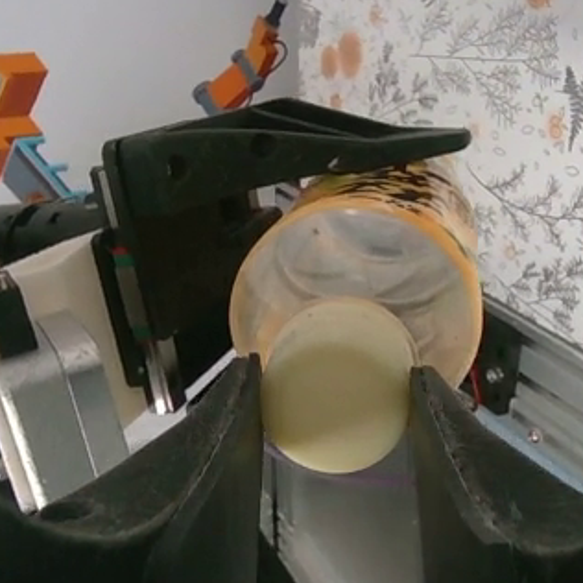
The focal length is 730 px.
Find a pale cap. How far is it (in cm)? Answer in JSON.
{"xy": [336, 388], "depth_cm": 14.1}
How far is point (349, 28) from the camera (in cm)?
63.2
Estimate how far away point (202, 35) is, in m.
0.74
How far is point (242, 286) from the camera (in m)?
0.17
